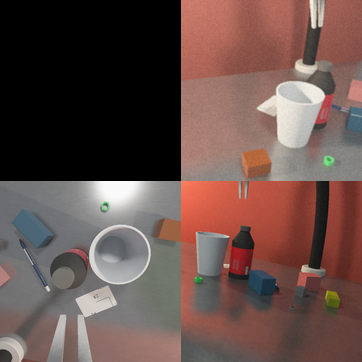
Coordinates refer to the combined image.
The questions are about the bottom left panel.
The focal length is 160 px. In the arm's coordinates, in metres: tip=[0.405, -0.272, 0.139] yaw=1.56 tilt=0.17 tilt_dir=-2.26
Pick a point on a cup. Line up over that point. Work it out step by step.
Cup: pixel (119, 254)
Where the gripper would land: (82, 282)
Gap right in the picture ≈ 0.072 m
Gap up in the picture ≈ 0.034 m
Picture right, in the arm's axes = (cos(yaw), sin(yaw)) = (cos(1.56), sin(1.56)) = (0.011, 1.000)
Picture up, in the arm's axes = (-sin(yaw), cos(yaw)) = (-1.000, 0.011)
Move = gap right * picture right + gap up * picture up = 0.072 * (0.011, 1.000) + 0.034 * (-1.000, 0.011) = (-0.033, 0.072) m
Target = tip + move = (0.405, -0.272) + (-0.033, 0.072) = (0.372, -0.200) m
Length of the move = sqrt((-0.033)^2 + 0.072^2) = 0.079 m
Lined up before the move (within 0.02 m)? 0.079 >= 0.02, so no
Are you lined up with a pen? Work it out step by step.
Pen: pixel (34, 265)
Where the gripper would land: (82, 282)
Gap right in the picture ≈ -0.120 m
Gap up in the picture ≈ 0.006 m
Picture right, in the arm's axes = (cos(yaw), sin(yaw)) = (cos(1.56), sin(1.56)) = (0.011, 1.000)
Picture up, in the arm's axes = (-sin(yaw), cos(yaw)) = (-1.000, 0.011)
Move = gap right * picture right + gap up * picture up = -0.120 * (0.011, 1.000) + 0.006 * (-1.000, 0.011) = (-0.007, -0.120) m
Target = tip + move = (0.405, -0.272) + (-0.007, -0.120) = (0.398, -0.392) m
Length of the move = sqrt((-0.007)^2 + (-0.120)^2) = 0.120 m
Lined up (within 0.02 m)? 0.120 >= 0.02, so no
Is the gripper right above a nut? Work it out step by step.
Nut: pixel (107, 204)
Where the gripper would land: (82, 282)
Gap right in the picture ≈ 0.041 m
Gap up in the picture ≈ 0.135 m
Picture right, in the arm's axes = (cos(yaw), sin(yaw)) = (cos(1.56), sin(1.56)) = (0.011, 1.000)
Picture up, in the arm's axes = (-sin(yaw), cos(yaw)) = (-1.000, 0.011)
Move = gap right * picture right + gap up * picture up = 0.041 * (0.011, 1.000) + 0.135 * (-1.000, 0.011) = (-0.135, 0.042) m
Target = tip + move = (0.405, -0.272) + (-0.135, 0.042) = (0.270, -0.230) m
Length of the move = sqrt((-0.135)^2 + 0.042^2) = 0.141 m
Lined up (within 0.02 m)? 0.141 >= 0.02, so no
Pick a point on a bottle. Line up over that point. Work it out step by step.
Bottle: pixel (69, 269)
Where the gripper would land: (82, 282)
Gap right in the picture ≈ -0.014 m
Gap up in the picture ≈ 0.028 m
Picture right, in the arm's axes = (cos(yaw), sin(yaw)) = (cos(1.56), sin(1.56)) = (0.011, 1.000)
Picture up, in the arm's axes = (-sin(yaw), cos(yaw)) = (-1.000, 0.011)
Move = gap right * picture right + gap up * picture up = -0.014 * (0.011, 1.000) + 0.028 * (-1.000, 0.011) = (-0.028, -0.014) m
Target = tip + move = (0.405, -0.272) + (-0.028, -0.014) = (0.377, -0.286) m
Length of the move = sqrt((-0.028)^2 + (-0.014)^2) = 0.031 m
Lined up before the move (within 0.02 m)? 0.031 >= 0.02, so no
